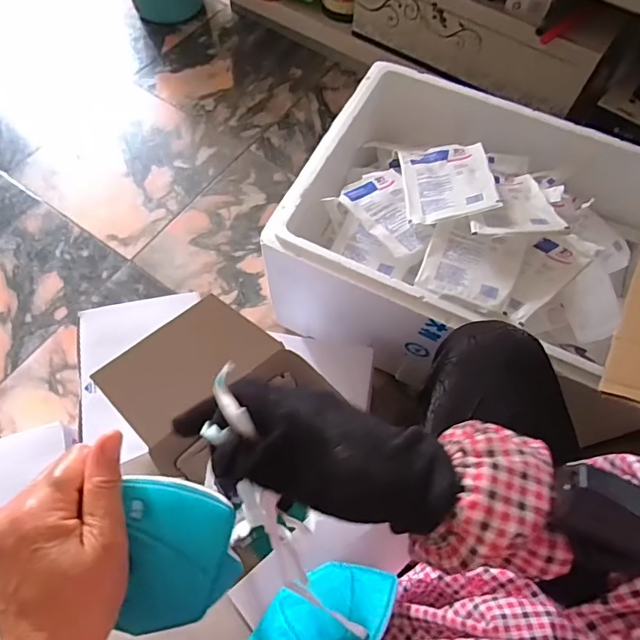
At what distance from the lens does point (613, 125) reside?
916 millimetres

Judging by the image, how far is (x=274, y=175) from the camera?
108.1 cm

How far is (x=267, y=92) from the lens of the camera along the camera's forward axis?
119.2 centimetres

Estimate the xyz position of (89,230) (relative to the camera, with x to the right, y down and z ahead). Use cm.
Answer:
(-49.6, -19.2, 102.0)

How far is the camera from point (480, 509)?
0.252m

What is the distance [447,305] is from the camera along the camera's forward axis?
634mm

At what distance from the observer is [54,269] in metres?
0.985

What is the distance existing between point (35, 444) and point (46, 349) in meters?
0.301

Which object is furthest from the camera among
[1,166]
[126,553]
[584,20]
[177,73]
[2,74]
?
[2,74]

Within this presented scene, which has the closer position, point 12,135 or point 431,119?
point 431,119

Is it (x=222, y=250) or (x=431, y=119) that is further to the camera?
(x=222, y=250)

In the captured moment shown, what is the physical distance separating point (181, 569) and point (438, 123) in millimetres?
848

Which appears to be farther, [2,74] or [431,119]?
[2,74]

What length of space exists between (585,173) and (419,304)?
0.385m

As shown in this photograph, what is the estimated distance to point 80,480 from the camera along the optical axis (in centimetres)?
27.6

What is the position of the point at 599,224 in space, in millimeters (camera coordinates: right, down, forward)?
(468, -161, 795)

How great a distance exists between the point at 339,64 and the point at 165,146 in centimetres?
50.9

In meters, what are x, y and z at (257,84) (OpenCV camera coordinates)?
(-0.160, -0.599, 1.210)

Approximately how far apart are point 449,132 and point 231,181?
49.0cm

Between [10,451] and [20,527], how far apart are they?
19.80 inches

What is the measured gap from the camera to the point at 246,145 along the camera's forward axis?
1123 millimetres

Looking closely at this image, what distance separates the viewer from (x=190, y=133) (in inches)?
45.02

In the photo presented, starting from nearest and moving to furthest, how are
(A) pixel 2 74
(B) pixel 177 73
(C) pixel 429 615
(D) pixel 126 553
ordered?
(D) pixel 126 553 → (C) pixel 429 615 → (B) pixel 177 73 → (A) pixel 2 74
